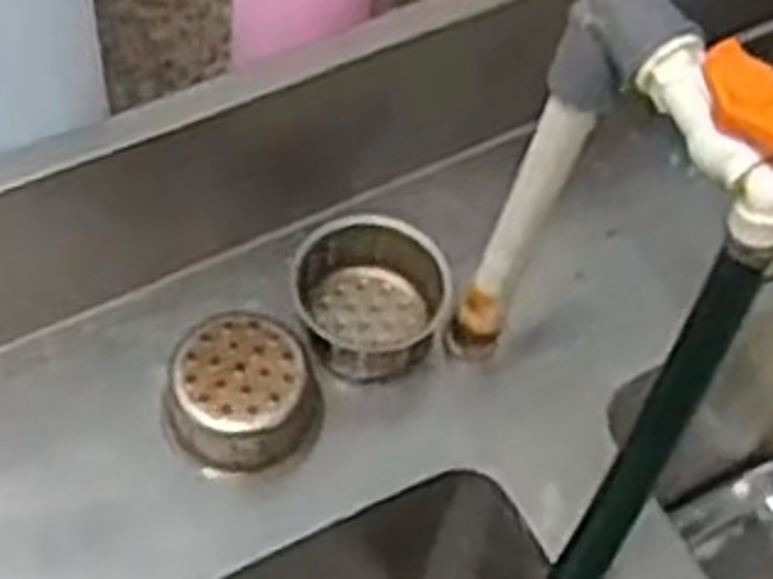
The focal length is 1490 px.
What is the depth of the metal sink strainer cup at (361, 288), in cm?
72.9
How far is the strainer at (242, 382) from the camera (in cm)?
69.5
